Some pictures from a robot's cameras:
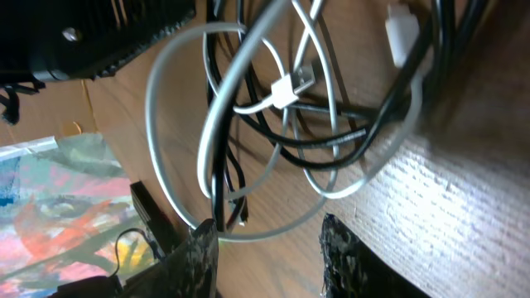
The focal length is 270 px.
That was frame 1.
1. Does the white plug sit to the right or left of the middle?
right
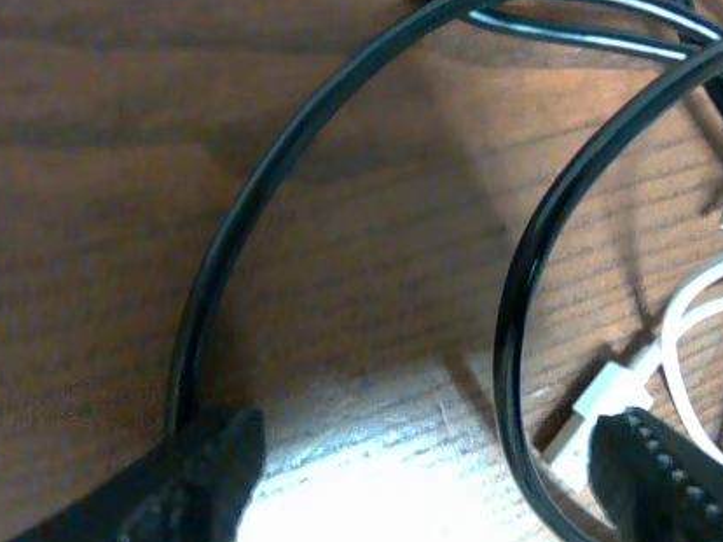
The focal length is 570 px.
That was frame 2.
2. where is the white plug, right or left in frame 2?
right
